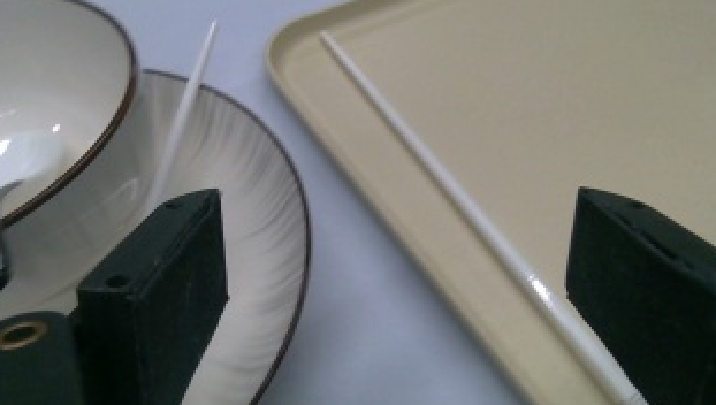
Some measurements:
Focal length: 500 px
Need depth of pixel (229, 385) from the camera. Answer in mm.
Answer: 148 millimetres
By how much does the camera's distance to pixel (645, 26) exceed its distance to pixel (54, 277) (mm)?
Answer: 149 millimetres
Can you tell how far pixel (49, 205) is from the camera (mm)?
Answer: 116 millimetres
Is it the case that pixel (263, 185) lies farther from the camera than pixel (537, 146)? Return a boolean.
Answer: false
what depth is pixel (143, 192) at
Answer in mm.
Answer: 157 millimetres
